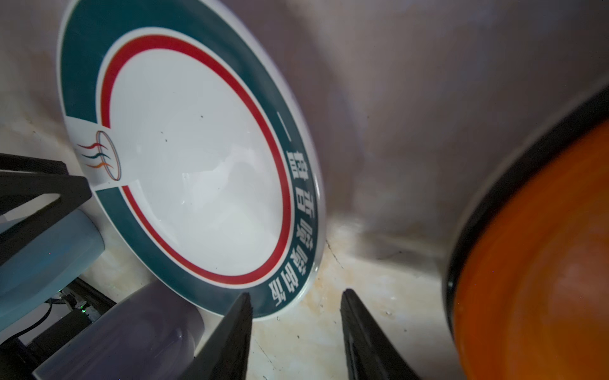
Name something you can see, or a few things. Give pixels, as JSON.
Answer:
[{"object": "orange plate", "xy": [543, 263]}]

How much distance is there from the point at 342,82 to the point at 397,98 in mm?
21

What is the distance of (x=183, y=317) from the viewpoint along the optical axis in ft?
0.641

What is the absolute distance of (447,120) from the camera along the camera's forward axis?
0.072 m

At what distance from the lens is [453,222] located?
84 mm

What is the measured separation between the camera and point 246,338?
86 millimetres

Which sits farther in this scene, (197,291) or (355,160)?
(197,291)

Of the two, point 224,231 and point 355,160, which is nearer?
point 355,160

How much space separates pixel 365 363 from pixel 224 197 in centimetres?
9.4

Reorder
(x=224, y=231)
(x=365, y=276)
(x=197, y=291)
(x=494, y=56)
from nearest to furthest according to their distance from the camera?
(x=494, y=56), (x=365, y=276), (x=224, y=231), (x=197, y=291)

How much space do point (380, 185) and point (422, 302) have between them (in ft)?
0.200

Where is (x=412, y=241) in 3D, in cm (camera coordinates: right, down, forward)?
(5.1, 2.5, 9.4)

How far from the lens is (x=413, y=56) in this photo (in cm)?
6.9

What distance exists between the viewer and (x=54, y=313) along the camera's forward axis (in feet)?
1.020

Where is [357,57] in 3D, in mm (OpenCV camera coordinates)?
(21, -41, 75)

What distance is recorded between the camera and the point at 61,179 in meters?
0.138

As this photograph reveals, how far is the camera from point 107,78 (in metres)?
0.115

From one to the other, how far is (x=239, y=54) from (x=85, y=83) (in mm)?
109
